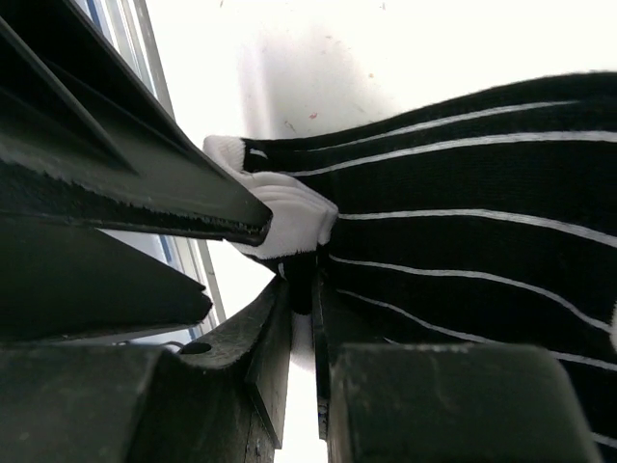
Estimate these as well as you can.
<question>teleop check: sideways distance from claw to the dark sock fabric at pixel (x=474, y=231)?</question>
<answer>0.043 meters to the right</answer>
